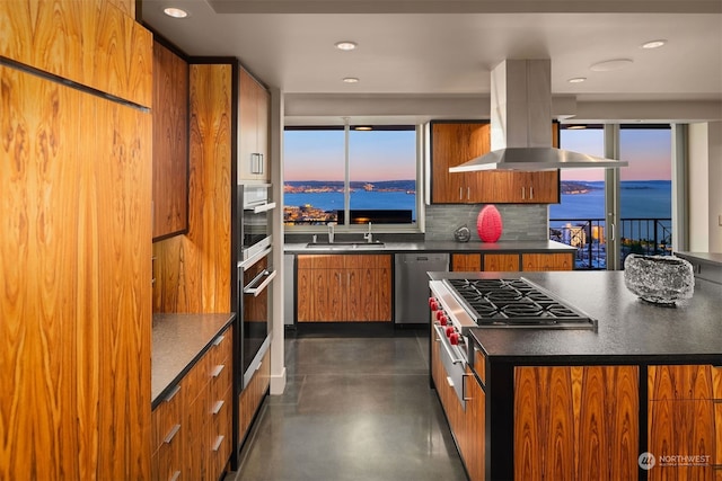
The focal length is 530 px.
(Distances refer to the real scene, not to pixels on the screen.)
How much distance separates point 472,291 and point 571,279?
90 centimetres

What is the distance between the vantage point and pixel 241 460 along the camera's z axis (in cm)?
292

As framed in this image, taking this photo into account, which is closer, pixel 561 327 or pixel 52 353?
pixel 52 353

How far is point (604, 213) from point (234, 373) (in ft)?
18.3

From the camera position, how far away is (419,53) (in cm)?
303

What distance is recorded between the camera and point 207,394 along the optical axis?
2377 mm

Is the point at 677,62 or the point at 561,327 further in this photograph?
the point at 677,62

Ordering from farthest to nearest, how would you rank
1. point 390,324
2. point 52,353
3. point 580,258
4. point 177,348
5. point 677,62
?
point 580,258 → point 390,324 → point 677,62 → point 177,348 → point 52,353

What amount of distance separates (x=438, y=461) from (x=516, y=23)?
2295 millimetres

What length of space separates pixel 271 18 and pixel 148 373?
1.66m

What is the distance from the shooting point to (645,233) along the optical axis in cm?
689

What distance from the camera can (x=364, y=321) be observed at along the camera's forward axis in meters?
5.69

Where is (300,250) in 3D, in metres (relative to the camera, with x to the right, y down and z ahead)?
(-0.64, 0.11, 5.61)

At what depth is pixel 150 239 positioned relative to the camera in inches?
58.4

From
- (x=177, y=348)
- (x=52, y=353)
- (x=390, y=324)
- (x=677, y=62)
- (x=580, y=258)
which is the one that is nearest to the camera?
(x=52, y=353)

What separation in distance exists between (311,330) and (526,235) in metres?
2.81

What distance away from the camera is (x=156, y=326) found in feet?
8.61

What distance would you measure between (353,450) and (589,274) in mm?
2094

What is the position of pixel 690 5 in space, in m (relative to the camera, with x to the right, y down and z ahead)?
(1.47, -1.05, 2.35)

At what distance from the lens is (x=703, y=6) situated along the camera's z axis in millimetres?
2354

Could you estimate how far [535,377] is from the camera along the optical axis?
74.9 inches

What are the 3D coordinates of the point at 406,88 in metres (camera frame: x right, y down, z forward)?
(0.35, -1.17, 4.07)

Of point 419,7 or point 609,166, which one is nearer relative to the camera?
point 419,7
